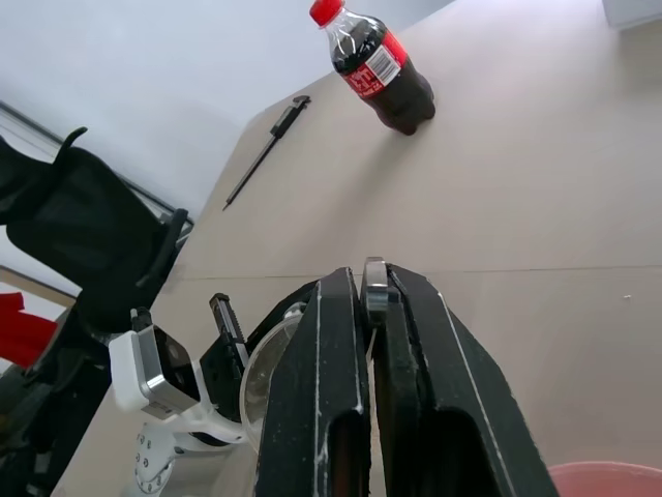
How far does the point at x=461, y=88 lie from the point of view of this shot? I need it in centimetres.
40.1 cm.
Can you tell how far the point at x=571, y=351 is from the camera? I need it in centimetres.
21.6 cm.
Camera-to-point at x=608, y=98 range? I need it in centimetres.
28.0 cm.
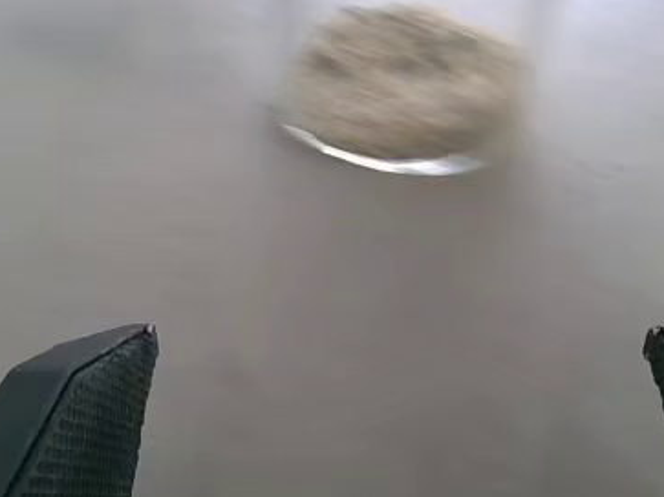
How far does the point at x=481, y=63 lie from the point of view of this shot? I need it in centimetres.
19.5 cm.
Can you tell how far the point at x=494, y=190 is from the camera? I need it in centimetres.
15.7 cm.
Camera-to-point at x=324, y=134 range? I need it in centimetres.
17.2 cm.
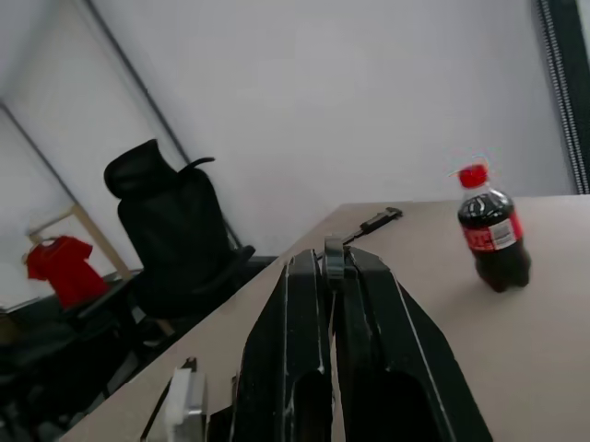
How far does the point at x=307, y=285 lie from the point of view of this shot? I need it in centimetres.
7.6 cm.
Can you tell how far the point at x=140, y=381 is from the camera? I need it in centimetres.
64.0 cm.
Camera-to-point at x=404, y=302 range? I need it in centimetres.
7.1 cm.
